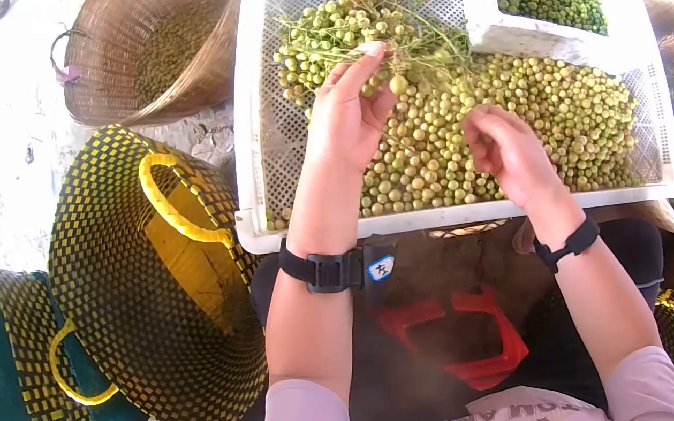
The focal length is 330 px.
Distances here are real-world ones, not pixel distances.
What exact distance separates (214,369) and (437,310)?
2.126ft

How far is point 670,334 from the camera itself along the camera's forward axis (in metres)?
0.650

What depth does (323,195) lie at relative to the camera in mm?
294

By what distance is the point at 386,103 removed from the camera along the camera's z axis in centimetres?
31.1

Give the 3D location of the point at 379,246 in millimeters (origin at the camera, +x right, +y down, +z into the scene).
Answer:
(40, 34, 307)

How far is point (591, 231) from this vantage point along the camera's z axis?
25.9cm

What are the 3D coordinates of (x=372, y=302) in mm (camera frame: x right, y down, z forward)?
(103, 277, 970)

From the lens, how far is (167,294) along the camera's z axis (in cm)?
95.3

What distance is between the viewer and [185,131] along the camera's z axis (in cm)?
103.8

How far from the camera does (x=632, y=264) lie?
35.5 cm

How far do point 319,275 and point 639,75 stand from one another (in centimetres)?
72.2

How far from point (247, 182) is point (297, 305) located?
0.223 m

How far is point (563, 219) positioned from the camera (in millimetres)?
270

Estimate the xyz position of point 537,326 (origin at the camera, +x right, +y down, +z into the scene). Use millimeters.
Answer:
(594, 358, 820)

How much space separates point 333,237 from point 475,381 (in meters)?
0.365

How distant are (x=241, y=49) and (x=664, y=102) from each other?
805 mm

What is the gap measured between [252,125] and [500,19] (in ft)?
1.267

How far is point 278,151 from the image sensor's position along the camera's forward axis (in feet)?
1.637
